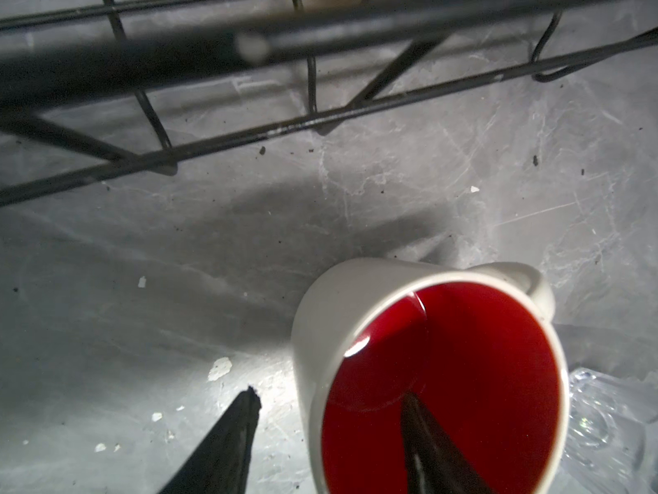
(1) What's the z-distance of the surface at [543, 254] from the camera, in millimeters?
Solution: 185 millimeters
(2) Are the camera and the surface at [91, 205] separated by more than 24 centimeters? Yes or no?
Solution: no
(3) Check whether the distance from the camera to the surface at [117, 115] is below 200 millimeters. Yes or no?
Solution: yes
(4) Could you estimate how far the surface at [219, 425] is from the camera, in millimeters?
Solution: 70 millimeters
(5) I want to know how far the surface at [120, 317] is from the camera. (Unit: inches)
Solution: 5.2 inches
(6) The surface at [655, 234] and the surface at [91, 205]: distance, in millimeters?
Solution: 363 millimeters
